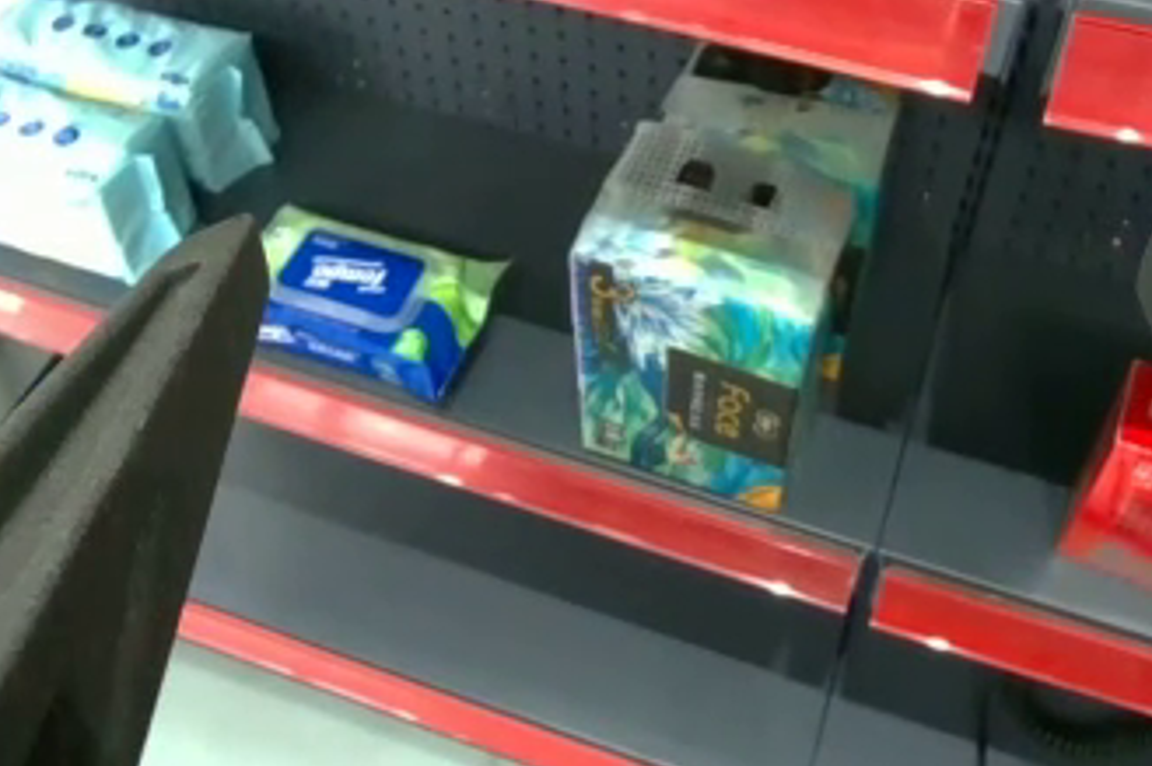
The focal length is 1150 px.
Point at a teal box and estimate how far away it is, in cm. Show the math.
Pixel: (716, 229)
Edge pixels: (570, 266), (817, 346)
Size in pixels = √((817 − 570)² + (346 − 266)²) = 260 px
True size ≈ 13.6 cm
Distance from the camera = focal length × true size ÷ size in pixels = 1150 × 13.6 ÷ 260 = 60.2 cm
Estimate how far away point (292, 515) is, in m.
1.101
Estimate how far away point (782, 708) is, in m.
1.001
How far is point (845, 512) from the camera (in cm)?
71.8
